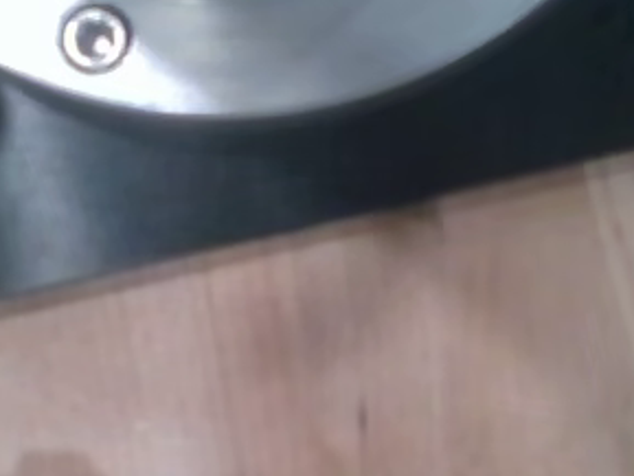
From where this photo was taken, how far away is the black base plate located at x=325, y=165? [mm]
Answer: 167
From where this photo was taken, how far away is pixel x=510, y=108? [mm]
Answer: 166
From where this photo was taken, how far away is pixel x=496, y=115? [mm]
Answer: 166
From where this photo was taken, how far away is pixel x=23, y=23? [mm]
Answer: 162
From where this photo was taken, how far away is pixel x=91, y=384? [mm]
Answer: 172
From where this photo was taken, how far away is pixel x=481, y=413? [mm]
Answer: 167
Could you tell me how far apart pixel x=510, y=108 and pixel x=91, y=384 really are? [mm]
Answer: 64
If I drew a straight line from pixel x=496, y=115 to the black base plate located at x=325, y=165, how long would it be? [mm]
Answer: 22
